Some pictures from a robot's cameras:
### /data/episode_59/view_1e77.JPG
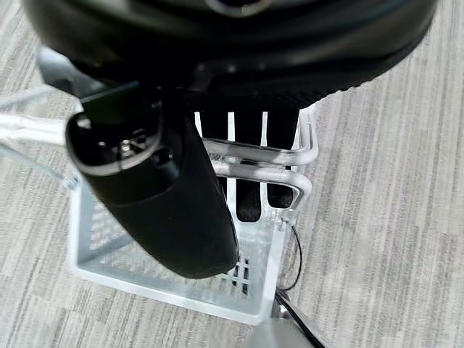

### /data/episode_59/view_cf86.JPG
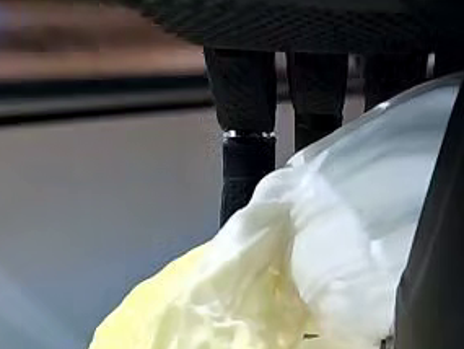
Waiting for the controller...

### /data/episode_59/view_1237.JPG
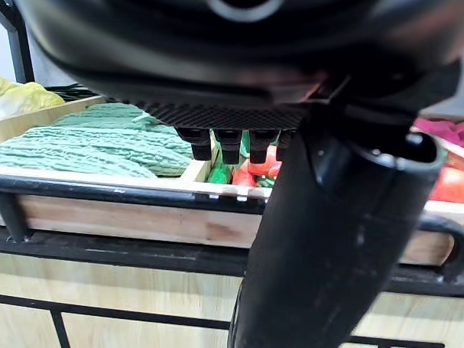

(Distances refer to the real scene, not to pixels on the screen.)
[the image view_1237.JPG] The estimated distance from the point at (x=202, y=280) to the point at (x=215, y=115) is 10.0 in.
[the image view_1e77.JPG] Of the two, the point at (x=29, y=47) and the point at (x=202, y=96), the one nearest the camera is the point at (x=202, y=96).
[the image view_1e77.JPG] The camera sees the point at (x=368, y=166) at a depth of 25.2 in.
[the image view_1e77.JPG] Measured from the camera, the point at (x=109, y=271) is 11.7 in away.
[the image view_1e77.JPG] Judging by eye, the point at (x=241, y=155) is 4.3 in from the camera.
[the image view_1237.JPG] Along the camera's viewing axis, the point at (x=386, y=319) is 10.4 in out.
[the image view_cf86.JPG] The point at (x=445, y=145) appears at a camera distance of 2.6 in.
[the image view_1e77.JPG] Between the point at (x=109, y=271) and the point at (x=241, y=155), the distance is 11.3 in.
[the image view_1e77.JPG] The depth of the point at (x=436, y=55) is 27.1 in.
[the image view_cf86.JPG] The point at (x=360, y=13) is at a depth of 2.5 in.
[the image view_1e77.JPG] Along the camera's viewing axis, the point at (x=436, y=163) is 24.7 in out.
